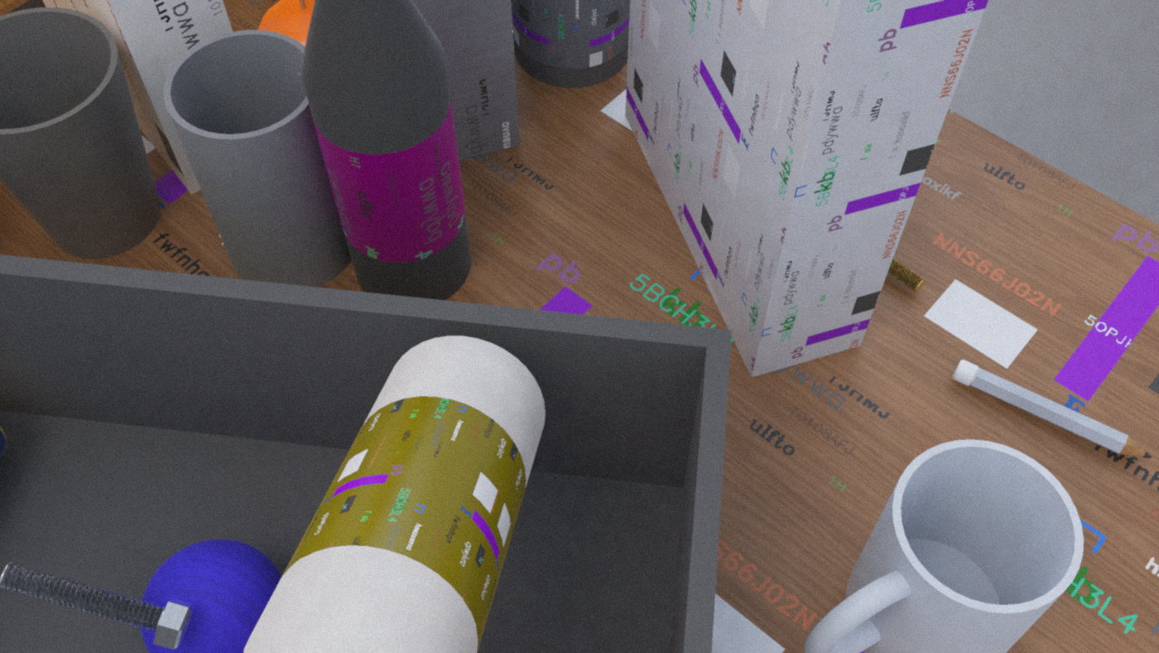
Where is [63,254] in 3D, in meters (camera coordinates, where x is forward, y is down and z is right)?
(0.598, -0.037, -0.268)

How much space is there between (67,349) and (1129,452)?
1.547 ft

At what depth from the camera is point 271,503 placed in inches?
20.34

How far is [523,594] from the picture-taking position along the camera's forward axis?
493 mm

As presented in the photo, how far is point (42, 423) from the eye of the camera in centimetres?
54.0

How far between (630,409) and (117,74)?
28.2cm

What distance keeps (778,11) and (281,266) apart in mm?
279

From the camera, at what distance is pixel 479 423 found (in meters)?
0.373

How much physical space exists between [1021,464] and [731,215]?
0.546ft

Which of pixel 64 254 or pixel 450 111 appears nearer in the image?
pixel 450 111

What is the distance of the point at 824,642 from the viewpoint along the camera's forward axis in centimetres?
42.1

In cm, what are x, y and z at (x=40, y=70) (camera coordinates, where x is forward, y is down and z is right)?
(56.8, -12.6, -26.5)

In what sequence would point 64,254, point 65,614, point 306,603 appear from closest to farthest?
point 306,603 → point 65,614 → point 64,254

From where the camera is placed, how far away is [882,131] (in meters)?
0.428

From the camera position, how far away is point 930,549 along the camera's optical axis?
503 millimetres

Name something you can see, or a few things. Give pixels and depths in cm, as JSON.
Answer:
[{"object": "pencil", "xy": [1047, 409], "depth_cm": 53.5}, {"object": "ball", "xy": [214, 593], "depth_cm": 43.5}]

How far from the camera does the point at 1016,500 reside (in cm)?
45.0

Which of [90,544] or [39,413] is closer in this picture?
[90,544]
